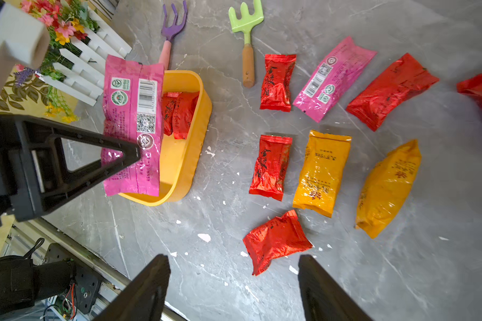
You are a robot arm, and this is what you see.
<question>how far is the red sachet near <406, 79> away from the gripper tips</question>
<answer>approx. 32.2 cm</answer>
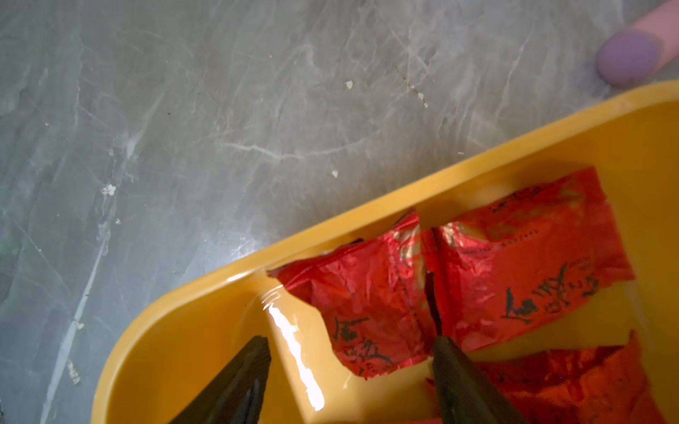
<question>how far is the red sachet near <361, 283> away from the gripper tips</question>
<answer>approx. 2.9 cm</answer>
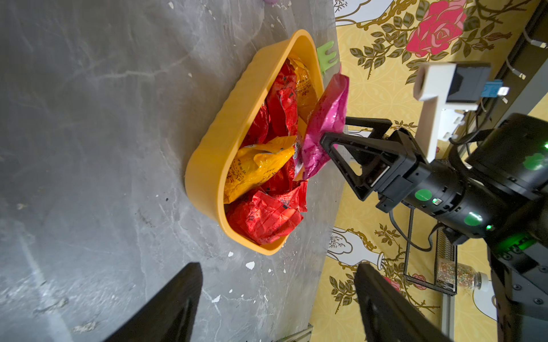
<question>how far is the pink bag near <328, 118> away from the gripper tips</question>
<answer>approx. 16.7 cm</answer>
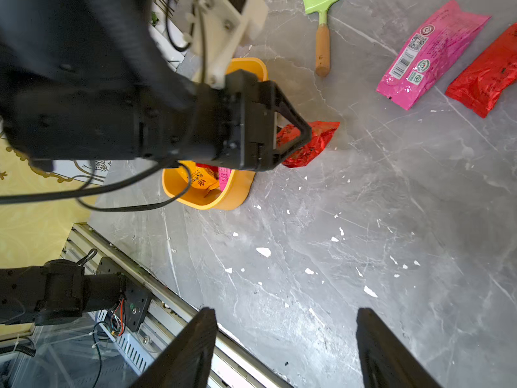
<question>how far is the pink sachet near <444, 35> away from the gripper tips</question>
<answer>approx. 33.8 cm</answer>
